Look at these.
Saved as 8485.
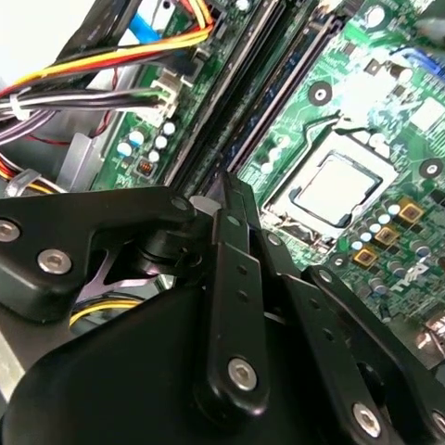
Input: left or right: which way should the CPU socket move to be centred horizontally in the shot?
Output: left
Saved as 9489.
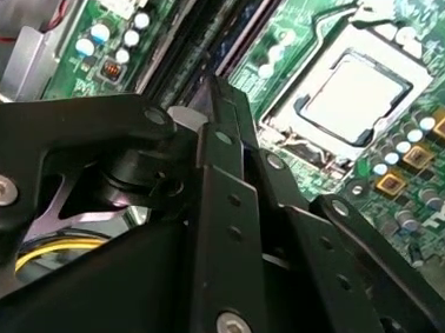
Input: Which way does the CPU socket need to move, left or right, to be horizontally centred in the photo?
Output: left
